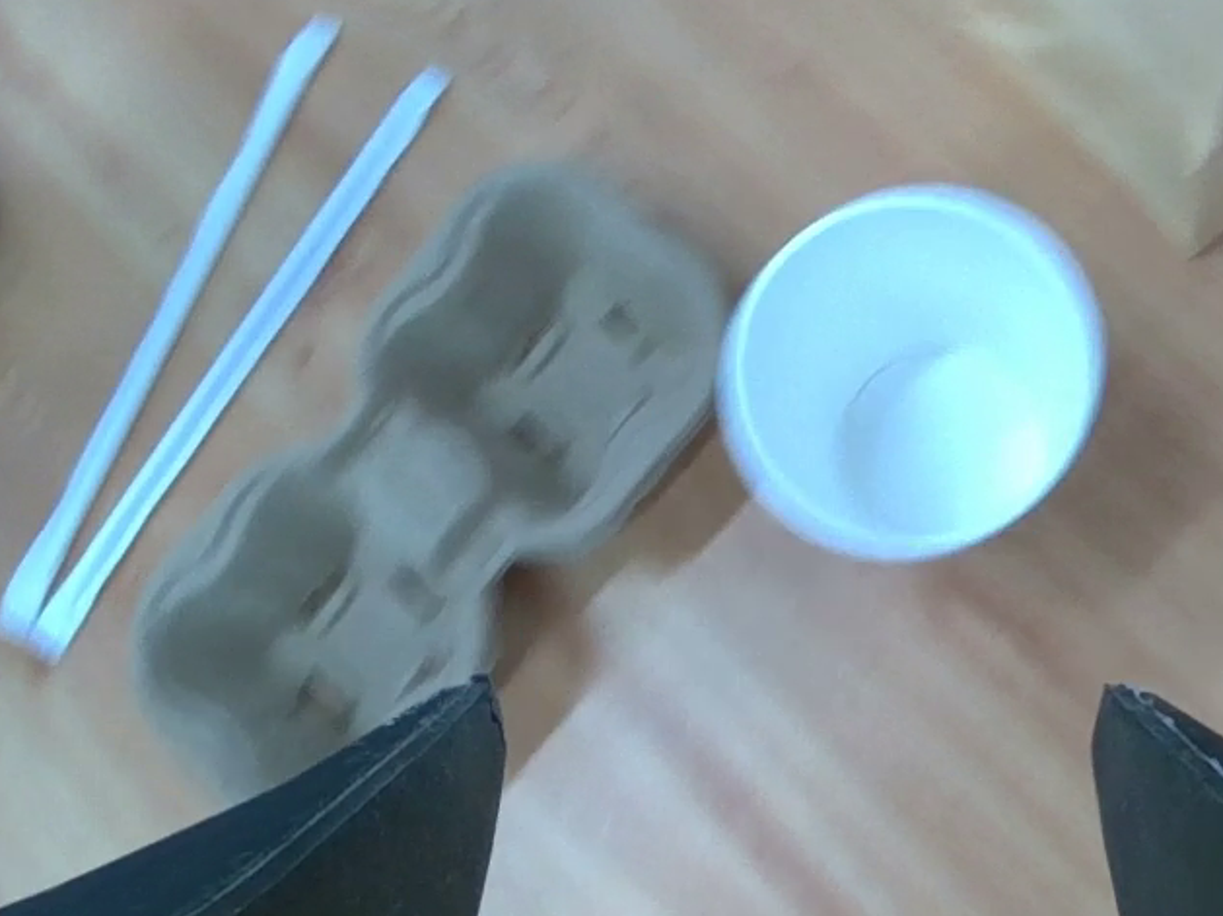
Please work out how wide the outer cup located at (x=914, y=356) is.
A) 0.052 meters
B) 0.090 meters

B) 0.090 meters

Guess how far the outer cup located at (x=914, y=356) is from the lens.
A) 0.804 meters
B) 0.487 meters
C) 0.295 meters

C) 0.295 meters

